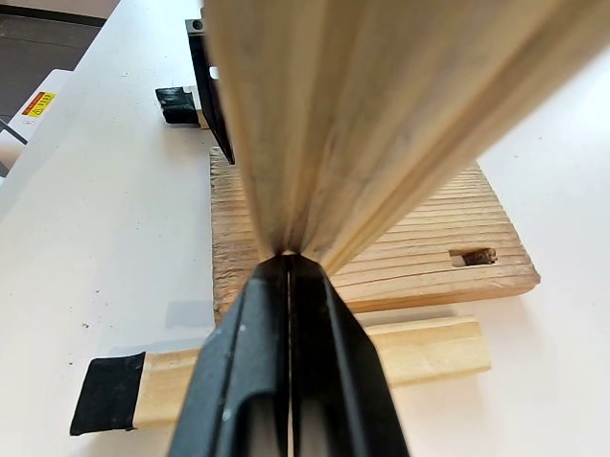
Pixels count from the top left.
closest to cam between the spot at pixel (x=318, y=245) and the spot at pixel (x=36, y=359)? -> The spot at pixel (x=318, y=245), I think.
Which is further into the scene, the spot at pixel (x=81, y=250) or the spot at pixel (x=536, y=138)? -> That would be the spot at pixel (x=536, y=138).
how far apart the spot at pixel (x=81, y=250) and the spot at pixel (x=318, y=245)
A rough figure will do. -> Somewhere around 182 millimetres.
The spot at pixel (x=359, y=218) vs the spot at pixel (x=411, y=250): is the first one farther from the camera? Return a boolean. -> False
